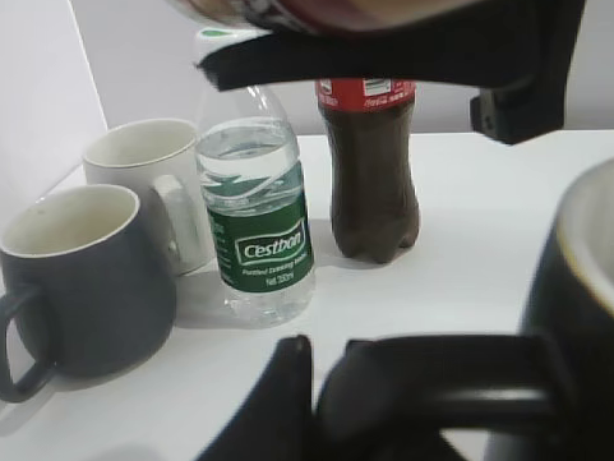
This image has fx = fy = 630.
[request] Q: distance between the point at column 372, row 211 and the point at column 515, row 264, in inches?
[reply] Approximately 3.9 in.
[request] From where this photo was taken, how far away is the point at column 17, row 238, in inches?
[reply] Maybe 14.0 in.
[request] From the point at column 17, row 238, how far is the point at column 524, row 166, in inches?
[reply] They're about 15.4 in apart.
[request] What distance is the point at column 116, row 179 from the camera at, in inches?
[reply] Roughly 16.0 in.
